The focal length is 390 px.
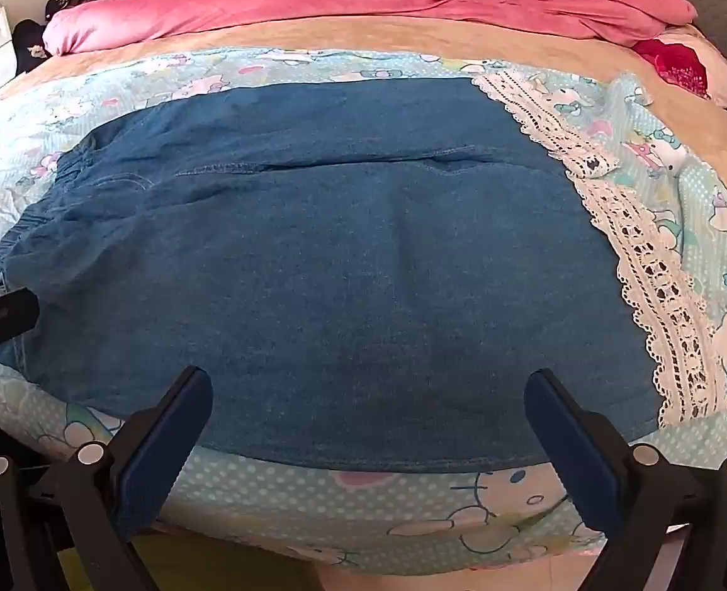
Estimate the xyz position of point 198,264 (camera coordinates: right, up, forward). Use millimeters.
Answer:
(-95, 17, 208)

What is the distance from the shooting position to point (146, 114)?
0.325 m

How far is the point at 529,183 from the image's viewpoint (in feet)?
0.820

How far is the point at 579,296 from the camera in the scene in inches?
7.44

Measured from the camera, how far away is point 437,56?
429 mm

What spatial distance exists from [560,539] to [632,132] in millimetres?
433

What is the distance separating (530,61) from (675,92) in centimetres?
36.5

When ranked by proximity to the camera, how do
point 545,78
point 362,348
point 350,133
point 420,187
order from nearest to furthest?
point 362,348 < point 420,187 < point 350,133 < point 545,78

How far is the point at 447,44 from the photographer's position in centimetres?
51.5

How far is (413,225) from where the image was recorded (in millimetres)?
221

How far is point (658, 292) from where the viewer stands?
191 mm

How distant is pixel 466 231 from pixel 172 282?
0.173m

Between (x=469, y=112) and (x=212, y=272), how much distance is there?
28.2 centimetres

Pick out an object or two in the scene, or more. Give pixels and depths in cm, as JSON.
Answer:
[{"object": "denim pants", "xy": [322, 254], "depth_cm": 20.9}]

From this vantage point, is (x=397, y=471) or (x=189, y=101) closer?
(x=397, y=471)

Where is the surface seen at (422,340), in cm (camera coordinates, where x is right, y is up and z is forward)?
(2.7, -2.1, 17.7)

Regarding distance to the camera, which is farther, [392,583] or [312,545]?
[392,583]

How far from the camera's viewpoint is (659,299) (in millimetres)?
188
